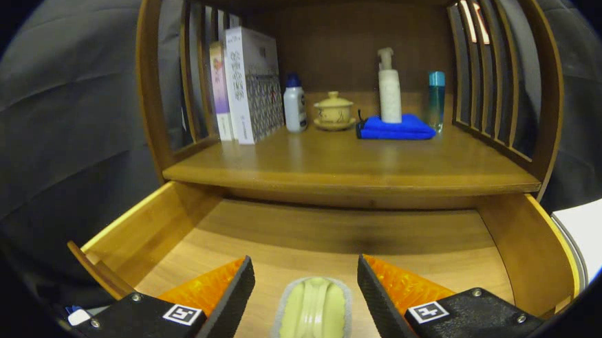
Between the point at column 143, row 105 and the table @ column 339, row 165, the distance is 29.5 cm.
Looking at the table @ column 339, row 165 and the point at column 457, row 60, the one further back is the point at column 457, row 60.
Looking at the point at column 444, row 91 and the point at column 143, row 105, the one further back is the point at column 444, row 91.
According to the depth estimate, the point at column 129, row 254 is 21.1 cm from the camera.
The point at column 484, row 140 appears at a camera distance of 31.7 cm.
